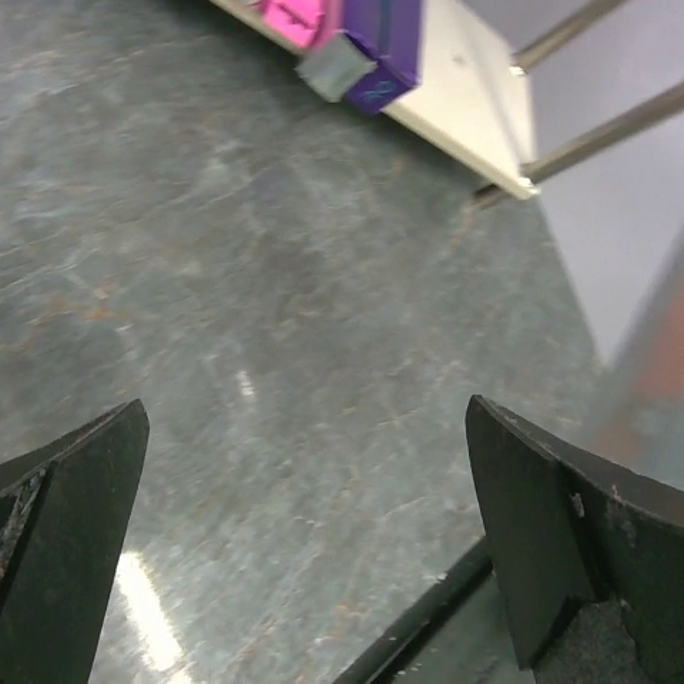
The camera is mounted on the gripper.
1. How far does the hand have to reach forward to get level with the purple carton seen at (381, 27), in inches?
14.4 inches
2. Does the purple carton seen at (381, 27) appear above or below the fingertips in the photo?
Above
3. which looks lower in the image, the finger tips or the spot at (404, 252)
The finger tips
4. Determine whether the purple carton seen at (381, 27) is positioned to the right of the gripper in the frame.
Yes
